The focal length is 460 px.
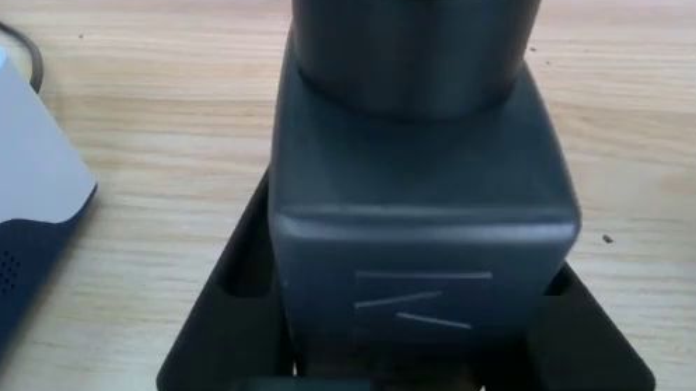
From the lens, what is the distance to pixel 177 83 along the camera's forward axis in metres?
0.225

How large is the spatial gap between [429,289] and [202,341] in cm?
3.6

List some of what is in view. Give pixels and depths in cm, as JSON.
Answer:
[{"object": "dark bottle", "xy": [418, 192], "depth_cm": 5.7}]

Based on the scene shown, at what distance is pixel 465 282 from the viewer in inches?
2.47

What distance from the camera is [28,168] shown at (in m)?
0.144

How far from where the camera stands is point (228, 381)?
0.218 ft

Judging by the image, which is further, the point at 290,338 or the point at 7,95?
the point at 7,95

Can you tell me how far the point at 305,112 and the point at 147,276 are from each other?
11.7cm

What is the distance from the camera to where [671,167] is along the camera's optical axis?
0.579 ft

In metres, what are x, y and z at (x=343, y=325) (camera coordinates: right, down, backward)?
(-0.001, 0.020, -0.071)

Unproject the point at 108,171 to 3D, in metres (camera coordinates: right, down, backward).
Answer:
(-0.099, -0.010, -0.188)

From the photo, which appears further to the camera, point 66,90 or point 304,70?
point 66,90

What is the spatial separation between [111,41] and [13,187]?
0.148 m

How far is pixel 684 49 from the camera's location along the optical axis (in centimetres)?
22.8

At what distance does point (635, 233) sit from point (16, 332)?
0.205 metres

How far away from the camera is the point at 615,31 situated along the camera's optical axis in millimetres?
241

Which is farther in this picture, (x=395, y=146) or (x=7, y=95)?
(x=7, y=95)

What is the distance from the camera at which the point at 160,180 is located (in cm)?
18.2
